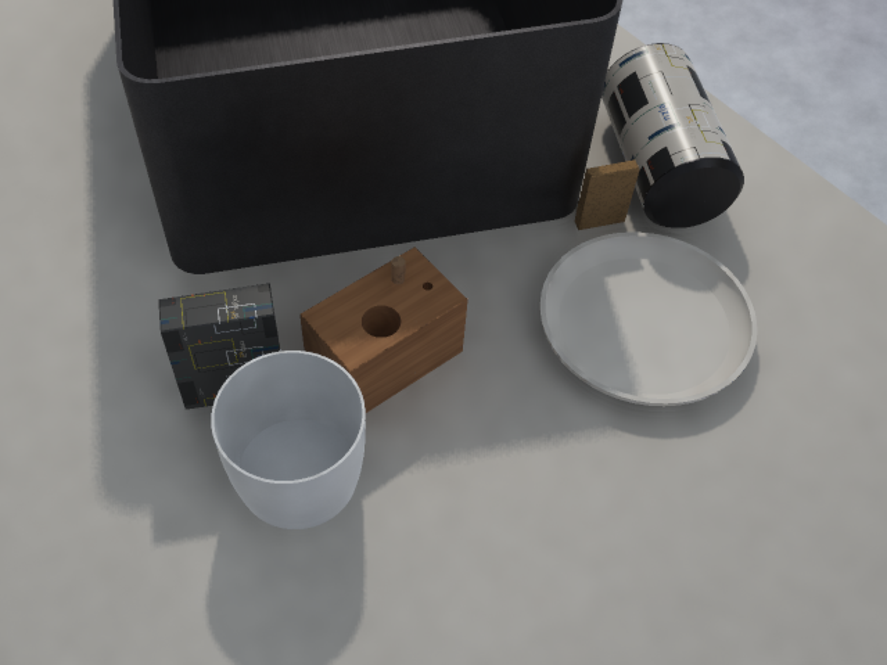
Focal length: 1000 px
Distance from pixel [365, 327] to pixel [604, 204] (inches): 7.7
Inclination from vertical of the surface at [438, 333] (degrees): 0
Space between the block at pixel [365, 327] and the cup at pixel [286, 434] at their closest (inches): 0.3
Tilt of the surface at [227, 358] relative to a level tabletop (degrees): 90
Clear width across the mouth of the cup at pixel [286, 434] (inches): 3.1
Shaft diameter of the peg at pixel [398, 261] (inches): 0.3
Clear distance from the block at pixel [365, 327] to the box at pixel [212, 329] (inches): 0.6
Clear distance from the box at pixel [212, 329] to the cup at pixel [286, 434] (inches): 0.6
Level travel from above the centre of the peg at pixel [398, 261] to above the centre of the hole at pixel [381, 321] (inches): 1.3
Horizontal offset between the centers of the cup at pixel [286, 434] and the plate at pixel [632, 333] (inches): 9.5
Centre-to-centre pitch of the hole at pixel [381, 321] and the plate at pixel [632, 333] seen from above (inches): 6.7
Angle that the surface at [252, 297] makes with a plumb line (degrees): 90
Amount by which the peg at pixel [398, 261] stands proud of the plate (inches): 0.7
